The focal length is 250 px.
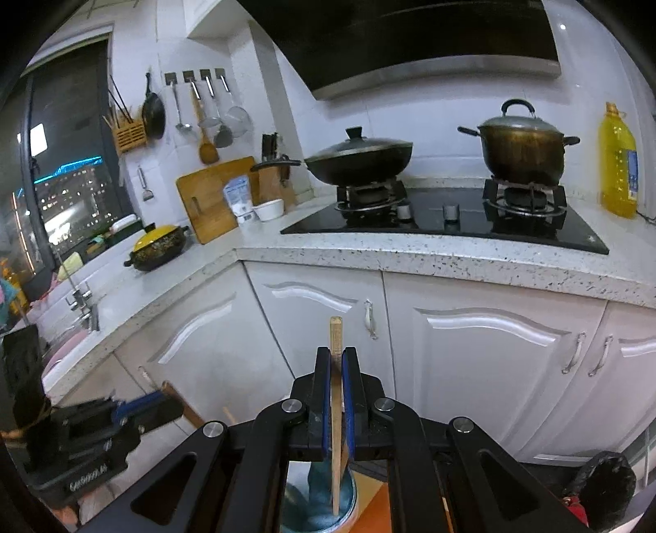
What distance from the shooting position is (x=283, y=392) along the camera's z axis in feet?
3.17

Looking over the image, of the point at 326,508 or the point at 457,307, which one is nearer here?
the point at 326,508

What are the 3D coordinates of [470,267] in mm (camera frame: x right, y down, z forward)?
(211, -36, 340)

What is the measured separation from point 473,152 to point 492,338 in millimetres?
652

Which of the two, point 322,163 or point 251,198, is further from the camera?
point 251,198

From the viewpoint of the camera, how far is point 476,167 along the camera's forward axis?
69.2cm

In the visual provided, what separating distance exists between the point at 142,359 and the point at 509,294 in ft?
2.66

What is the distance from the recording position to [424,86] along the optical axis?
61.5cm

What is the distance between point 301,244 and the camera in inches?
21.36

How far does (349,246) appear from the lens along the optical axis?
0.46 metres

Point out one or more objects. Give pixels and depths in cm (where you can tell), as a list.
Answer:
- cup run white cabinet doors (484, 369): 44.3 cm
- chopstick (336, 410)
- teal cup (316, 498): 25.3 cm

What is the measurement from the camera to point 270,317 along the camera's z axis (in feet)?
2.70

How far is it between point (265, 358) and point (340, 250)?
56.6cm

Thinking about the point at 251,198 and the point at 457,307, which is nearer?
the point at 457,307

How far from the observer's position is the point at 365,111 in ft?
2.59

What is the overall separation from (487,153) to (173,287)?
830 millimetres

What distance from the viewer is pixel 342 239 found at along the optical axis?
50.9cm

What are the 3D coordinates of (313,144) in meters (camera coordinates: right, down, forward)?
(-0.075, -0.651, 0.991)
